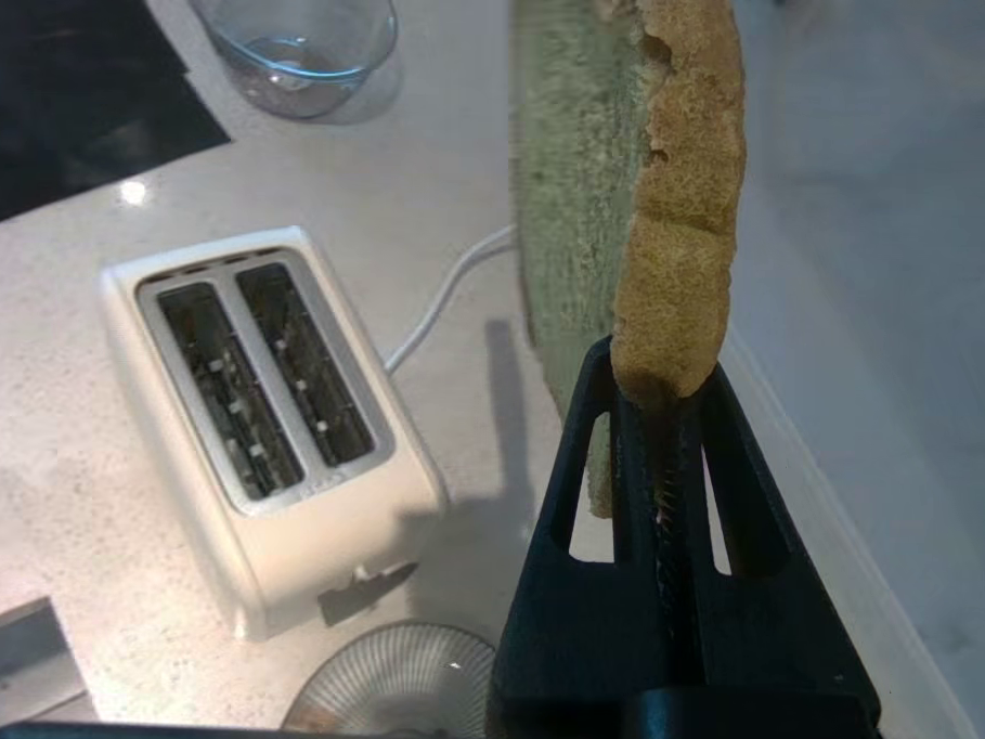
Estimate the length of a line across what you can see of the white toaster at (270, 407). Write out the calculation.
Physical span ≈ 21.6 cm
Opposite edges: (199, 245), (350, 590)
Span in pixels = √((350 - 199)² + (590 - 245)²) = 377 px
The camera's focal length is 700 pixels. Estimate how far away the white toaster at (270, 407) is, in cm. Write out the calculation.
Depth = focal length × physical span / span in pixels = 700 × 21.6 / 377 = 40.1 cm
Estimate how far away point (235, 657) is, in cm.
47.4
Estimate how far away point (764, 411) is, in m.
0.728
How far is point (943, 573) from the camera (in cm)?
64.2
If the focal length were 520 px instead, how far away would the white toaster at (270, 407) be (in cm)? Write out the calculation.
Depth = focal length × physical span / span in pixels = 520 × 21.6 / 377 = 29.8 cm
